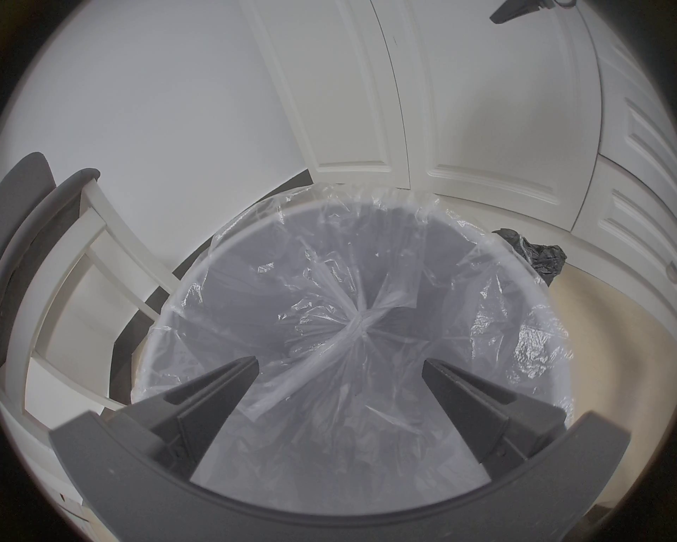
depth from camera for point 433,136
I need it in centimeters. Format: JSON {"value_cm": 29.9}
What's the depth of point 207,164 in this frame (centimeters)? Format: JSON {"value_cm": 52.3}
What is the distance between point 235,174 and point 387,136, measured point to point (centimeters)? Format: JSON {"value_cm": 58.7}
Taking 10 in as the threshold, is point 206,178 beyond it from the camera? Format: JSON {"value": true}
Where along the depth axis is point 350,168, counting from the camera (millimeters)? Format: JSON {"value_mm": 511}
